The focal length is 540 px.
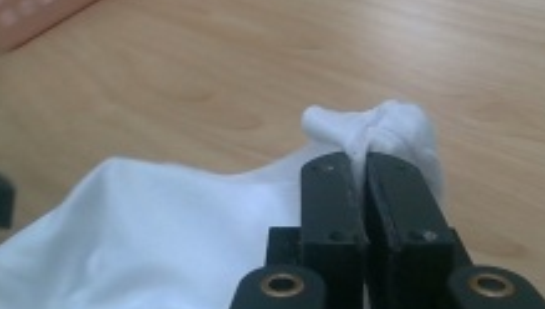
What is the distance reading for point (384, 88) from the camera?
258 mm

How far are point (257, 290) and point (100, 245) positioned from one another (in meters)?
0.15

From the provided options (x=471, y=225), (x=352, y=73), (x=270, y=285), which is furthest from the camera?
(x=352, y=73)

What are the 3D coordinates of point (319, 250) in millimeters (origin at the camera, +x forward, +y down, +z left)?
(77, 14, -7)

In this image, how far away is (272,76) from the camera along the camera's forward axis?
290mm

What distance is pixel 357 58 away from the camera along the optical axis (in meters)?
0.28

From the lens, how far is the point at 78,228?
0.21 metres

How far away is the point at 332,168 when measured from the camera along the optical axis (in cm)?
10.4

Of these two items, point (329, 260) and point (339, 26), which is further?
point (339, 26)

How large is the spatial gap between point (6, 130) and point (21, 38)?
10.2 cm

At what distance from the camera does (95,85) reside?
33.2 centimetres

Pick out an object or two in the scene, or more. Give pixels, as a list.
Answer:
- shirt (374, 130)

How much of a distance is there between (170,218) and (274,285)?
137 millimetres

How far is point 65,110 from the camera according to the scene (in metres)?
0.32

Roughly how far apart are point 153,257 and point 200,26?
19.3 centimetres

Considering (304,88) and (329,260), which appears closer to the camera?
(329,260)

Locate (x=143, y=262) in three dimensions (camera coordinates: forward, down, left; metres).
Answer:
(0.200, 0.040, 0.047)

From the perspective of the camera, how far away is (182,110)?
28.8 cm
